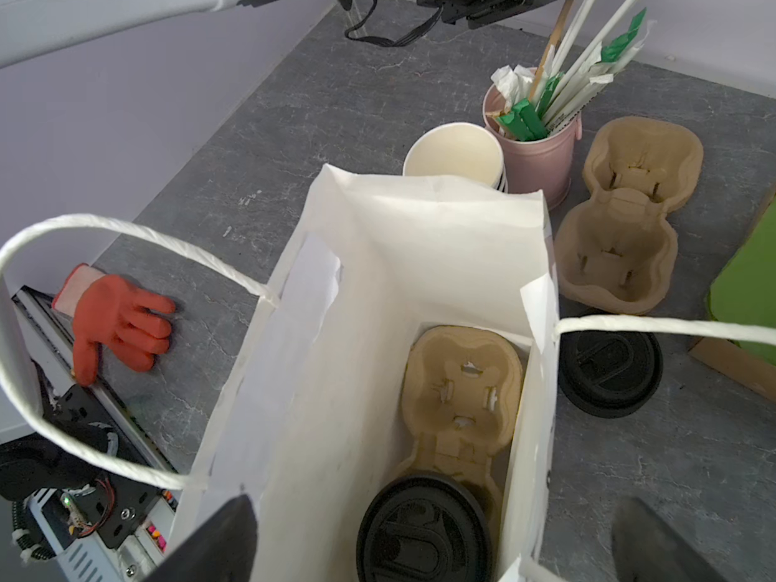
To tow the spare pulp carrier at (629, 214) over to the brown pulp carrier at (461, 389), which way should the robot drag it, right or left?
left

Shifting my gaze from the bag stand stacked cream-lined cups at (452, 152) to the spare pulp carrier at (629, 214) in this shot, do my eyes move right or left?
right

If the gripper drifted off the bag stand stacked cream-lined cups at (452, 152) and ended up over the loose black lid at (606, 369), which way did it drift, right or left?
right

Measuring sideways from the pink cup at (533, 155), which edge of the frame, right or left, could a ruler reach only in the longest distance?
left

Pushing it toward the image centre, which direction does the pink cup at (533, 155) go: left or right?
left

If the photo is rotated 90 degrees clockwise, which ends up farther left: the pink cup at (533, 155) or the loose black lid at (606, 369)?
the loose black lid

